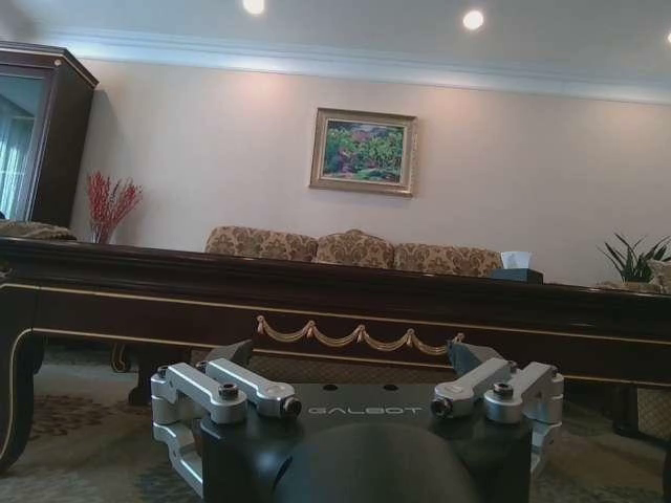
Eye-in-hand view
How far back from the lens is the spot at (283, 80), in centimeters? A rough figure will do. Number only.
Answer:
328
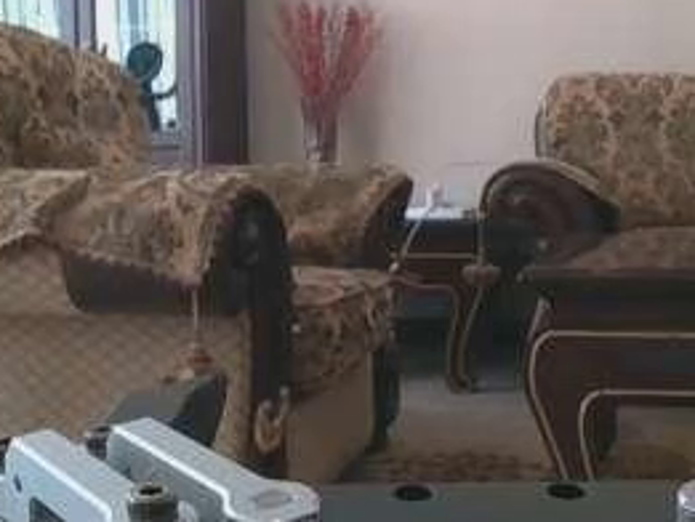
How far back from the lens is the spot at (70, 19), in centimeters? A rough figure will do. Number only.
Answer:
369
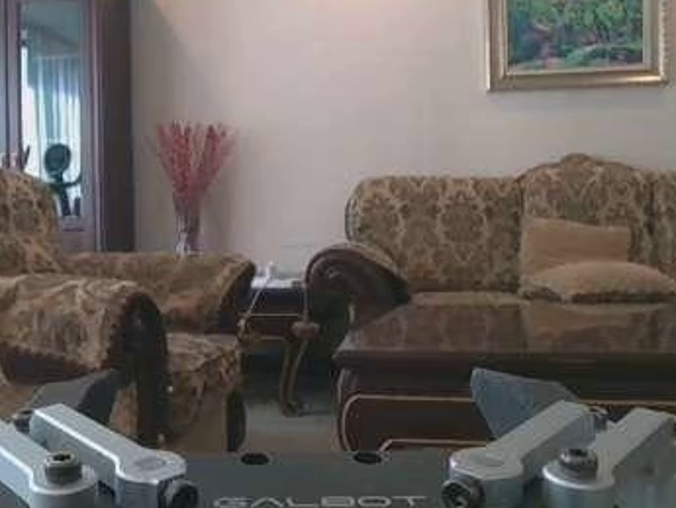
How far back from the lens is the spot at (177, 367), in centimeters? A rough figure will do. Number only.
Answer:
183
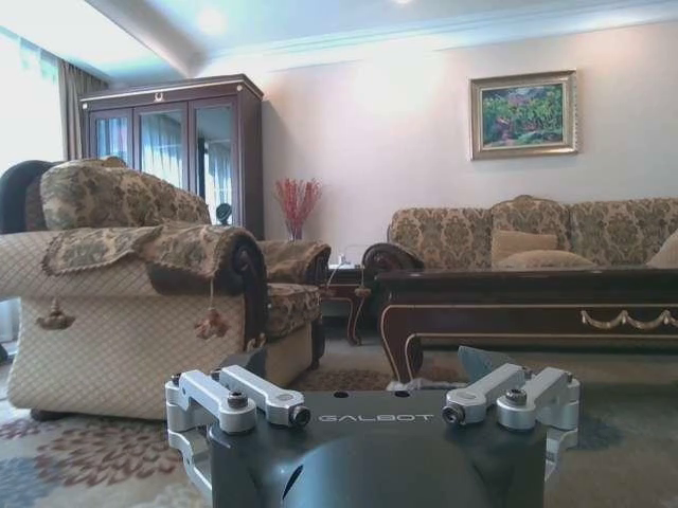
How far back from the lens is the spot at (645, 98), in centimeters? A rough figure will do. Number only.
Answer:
311
